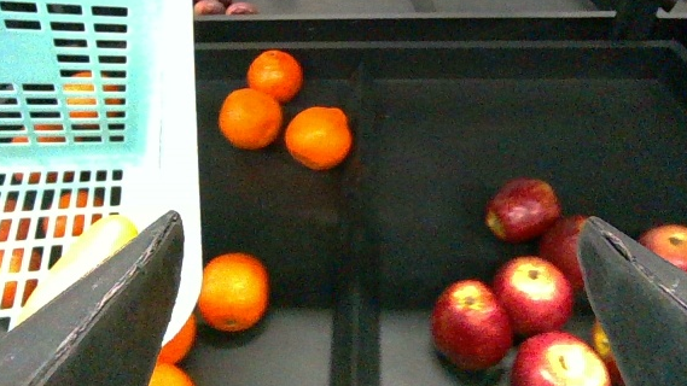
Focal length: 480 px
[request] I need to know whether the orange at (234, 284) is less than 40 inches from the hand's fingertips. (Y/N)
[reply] Y.
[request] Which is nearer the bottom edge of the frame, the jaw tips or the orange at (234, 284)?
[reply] The orange at (234, 284).
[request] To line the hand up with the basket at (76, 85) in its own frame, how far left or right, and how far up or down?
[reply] 232 millimetres to the left / 104 millimetres down.
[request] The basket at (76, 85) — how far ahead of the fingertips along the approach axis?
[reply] 289 millimetres.
